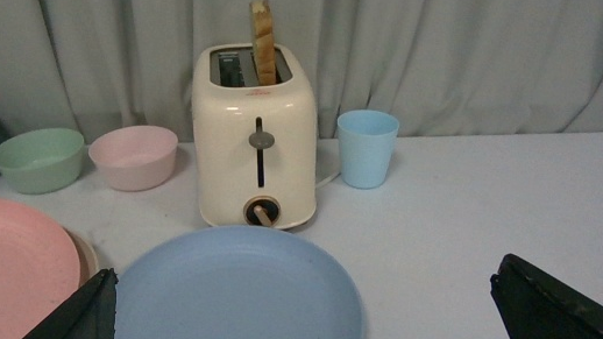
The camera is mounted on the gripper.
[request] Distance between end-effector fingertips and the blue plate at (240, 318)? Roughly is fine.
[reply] roughly 13 in
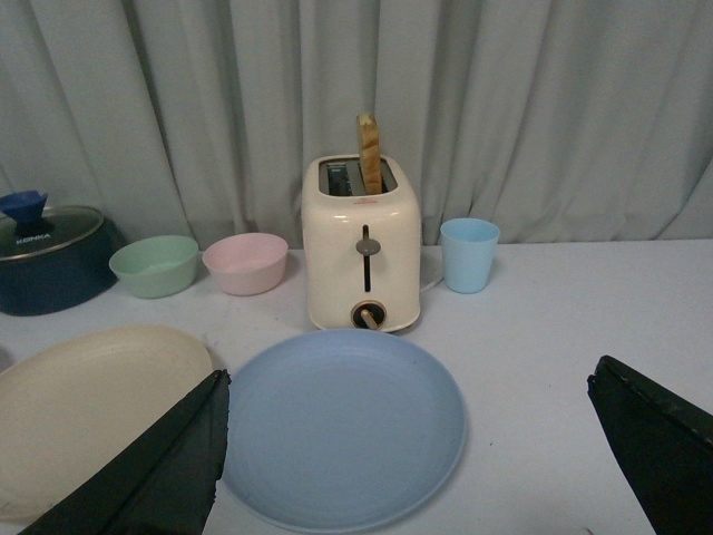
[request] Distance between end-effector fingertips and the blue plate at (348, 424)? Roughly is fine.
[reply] roughly 13 in
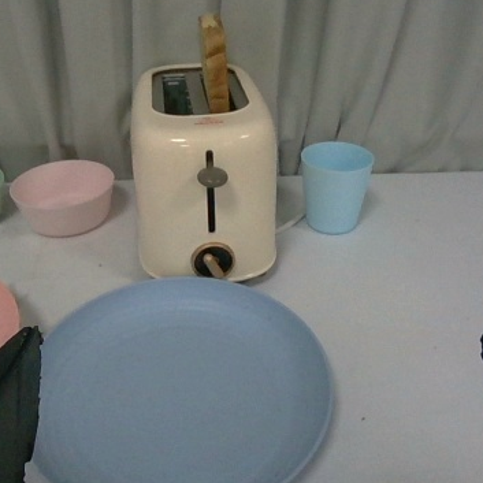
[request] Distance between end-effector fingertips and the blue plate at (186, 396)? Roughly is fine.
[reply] roughly 13 in
